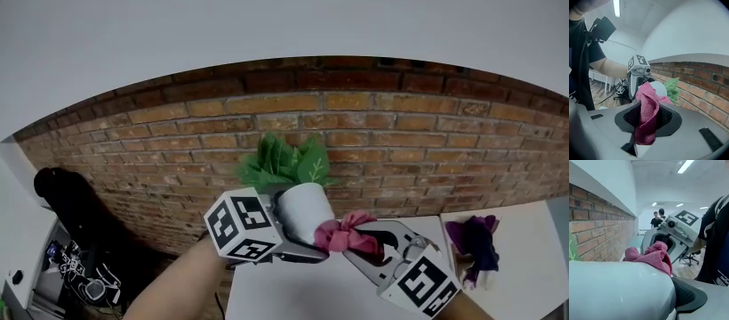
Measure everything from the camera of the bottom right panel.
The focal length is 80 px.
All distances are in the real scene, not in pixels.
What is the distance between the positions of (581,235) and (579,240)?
1.13 inches

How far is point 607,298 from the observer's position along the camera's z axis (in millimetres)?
39

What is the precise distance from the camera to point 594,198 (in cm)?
37.9

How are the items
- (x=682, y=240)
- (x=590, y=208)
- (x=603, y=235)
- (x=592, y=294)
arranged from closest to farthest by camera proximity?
(x=592, y=294), (x=682, y=240), (x=590, y=208), (x=603, y=235)

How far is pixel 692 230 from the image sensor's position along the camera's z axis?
19.1cm

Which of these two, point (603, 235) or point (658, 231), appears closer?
point (658, 231)

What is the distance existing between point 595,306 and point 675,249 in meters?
0.179

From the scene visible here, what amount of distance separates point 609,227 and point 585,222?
34.7cm

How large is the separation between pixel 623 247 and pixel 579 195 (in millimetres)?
1065

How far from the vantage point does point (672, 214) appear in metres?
0.223

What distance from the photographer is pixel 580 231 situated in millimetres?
274

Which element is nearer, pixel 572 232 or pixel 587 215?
pixel 572 232

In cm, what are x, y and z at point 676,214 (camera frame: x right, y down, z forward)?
(8.4, -7.5, 22.6)

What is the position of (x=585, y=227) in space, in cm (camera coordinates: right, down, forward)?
(-33.4, -7.6, 31.3)

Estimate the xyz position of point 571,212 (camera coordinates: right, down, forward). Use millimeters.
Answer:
(-322, -131, 208)

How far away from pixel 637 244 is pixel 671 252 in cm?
170.8

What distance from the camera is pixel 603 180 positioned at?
24.3 cm

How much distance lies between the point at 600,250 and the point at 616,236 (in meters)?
0.402

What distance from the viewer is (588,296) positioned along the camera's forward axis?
0.034m

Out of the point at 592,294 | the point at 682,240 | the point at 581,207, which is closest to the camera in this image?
the point at 592,294

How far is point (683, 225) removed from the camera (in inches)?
7.95

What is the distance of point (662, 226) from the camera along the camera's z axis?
0.223 m

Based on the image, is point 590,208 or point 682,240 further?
point 590,208
